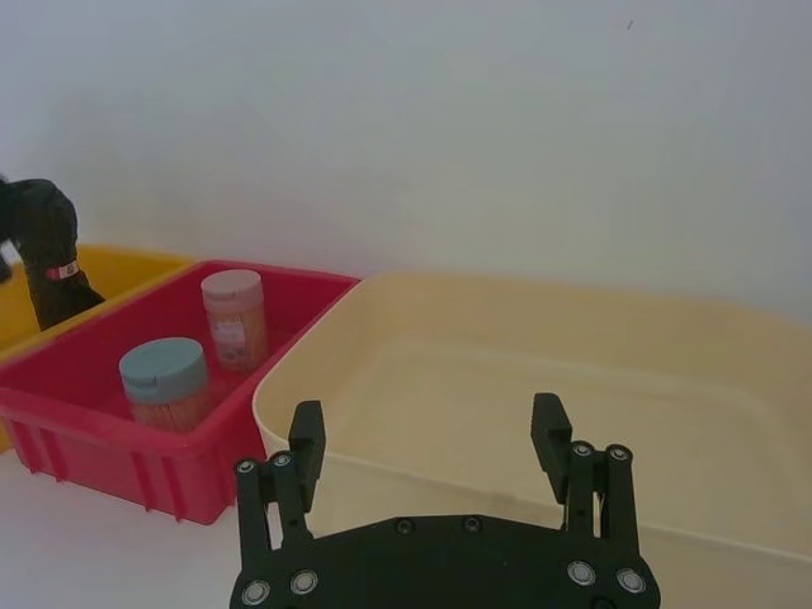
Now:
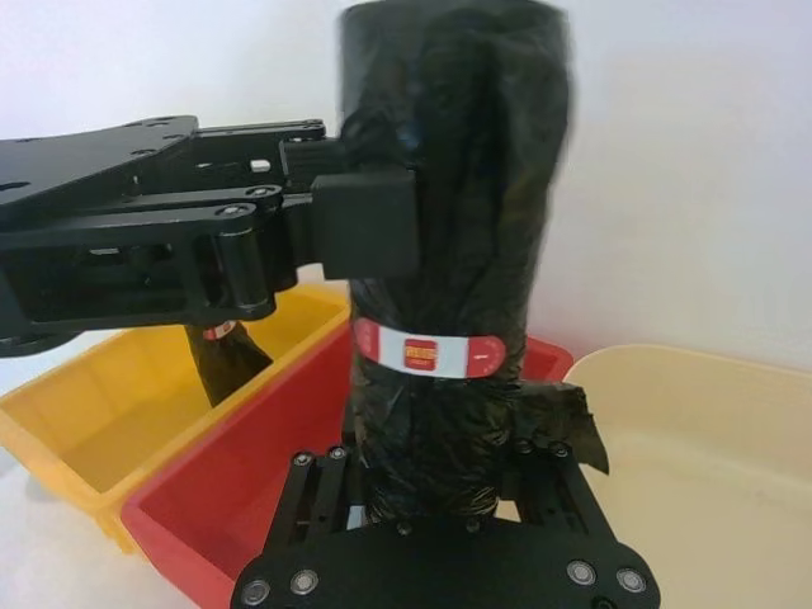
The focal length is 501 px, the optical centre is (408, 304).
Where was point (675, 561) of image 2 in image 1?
[428, 406]
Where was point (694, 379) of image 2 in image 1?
[442, 293]
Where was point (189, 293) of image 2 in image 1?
moved
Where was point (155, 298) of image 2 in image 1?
moved
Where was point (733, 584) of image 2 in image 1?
[462, 412]
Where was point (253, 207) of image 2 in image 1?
moved
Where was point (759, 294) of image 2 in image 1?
[474, 229]
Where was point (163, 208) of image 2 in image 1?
moved
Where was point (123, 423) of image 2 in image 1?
out of view
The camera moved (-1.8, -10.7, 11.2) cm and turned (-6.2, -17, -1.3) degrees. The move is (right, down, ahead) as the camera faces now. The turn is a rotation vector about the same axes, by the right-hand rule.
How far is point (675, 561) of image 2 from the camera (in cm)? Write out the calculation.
Match in image 1: (428, 406)
Lens distortion: small
Corrected for the turn = (428, 406) rotated by (6.2, 17, 1.3) degrees = (580, 357)
Shift in y = 357 − 561 = -204 px
Pixels from centre = 357 − 304 = 53 px
Depth = (focal length × move down − pixels from centre × move ahead) / shift = (501 × (-10.7) − 53 × 11.2) / (-204) = (-5360.7 − 593.6) / (-204) = -5954.3 / (-204) = 29.2 cm
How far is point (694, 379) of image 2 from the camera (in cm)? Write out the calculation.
Match in image 1: (442, 293)
Lens distortion: small
Corrected for the turn = (442, 293) rotated by (6.2, 17, 1.3) degrees = (601, 238)
Shift in y = 238 − 379 = -141 px
Pixels from centre = 238 − 304 = -66 px
Depth = (focal length × move down − pixels from centre × move ahead) / shift = (501 × (-10.7) − (-66) × 11.2) / (-141) = (-5360.7 − (-739.2)) / (-141) = -4621.5 / (-141) = 32.8 cm
